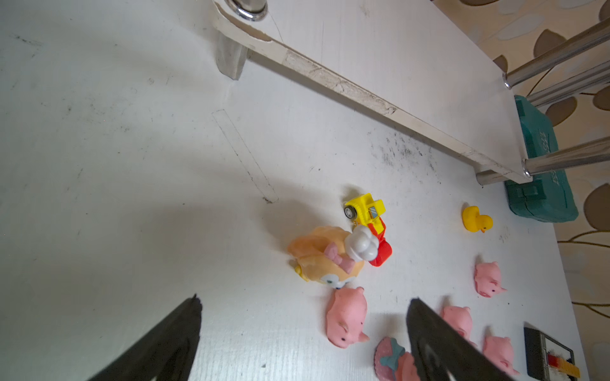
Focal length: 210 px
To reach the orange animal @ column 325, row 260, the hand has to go right.
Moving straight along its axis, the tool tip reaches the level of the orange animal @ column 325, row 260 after 4.7 centimetres.
